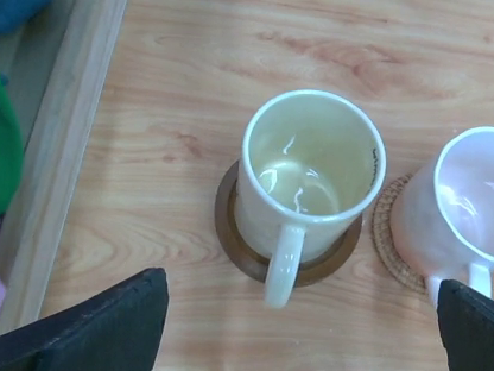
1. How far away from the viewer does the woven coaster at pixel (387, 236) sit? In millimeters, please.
342 mm
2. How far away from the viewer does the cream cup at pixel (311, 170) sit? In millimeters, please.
338 mm
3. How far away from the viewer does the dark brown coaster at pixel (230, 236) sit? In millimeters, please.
329 mm
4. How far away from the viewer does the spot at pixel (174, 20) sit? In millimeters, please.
409 mm
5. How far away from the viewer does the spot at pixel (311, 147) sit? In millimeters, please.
317 mm
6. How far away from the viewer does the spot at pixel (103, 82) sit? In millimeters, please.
380 mm
